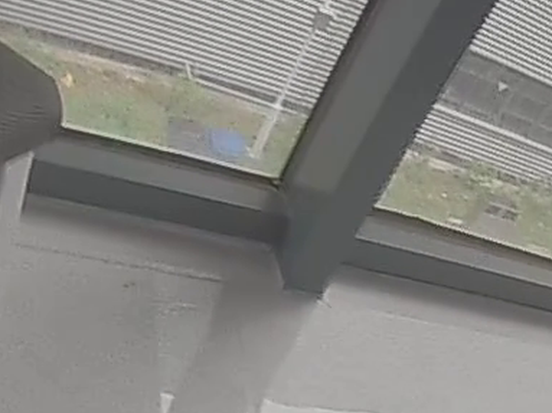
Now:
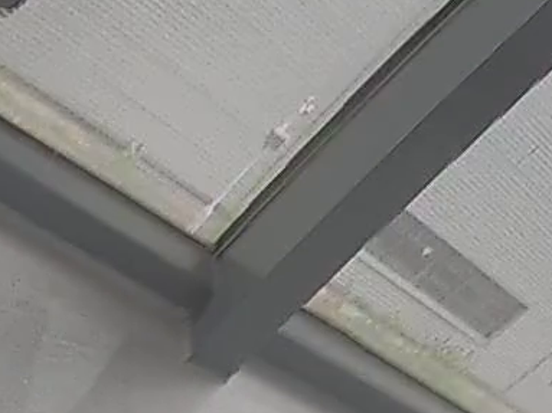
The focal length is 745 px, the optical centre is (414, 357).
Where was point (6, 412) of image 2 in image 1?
[144, 381]
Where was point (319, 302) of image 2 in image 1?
[396, 186]
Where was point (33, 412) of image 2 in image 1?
[166, 374]
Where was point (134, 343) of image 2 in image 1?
[233, 285]
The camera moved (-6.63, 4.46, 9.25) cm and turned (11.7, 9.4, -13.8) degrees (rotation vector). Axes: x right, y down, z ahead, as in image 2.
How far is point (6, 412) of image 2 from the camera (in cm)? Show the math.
Same point in image 1: (144, 381)
Lens distortion: too large to triangulate
Depth ~ 65.6 cm
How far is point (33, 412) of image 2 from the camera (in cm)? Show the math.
Same point in image 1: (166, 374)
Lens distortion: too large to triangulate
Depth ~ 68.3 cm
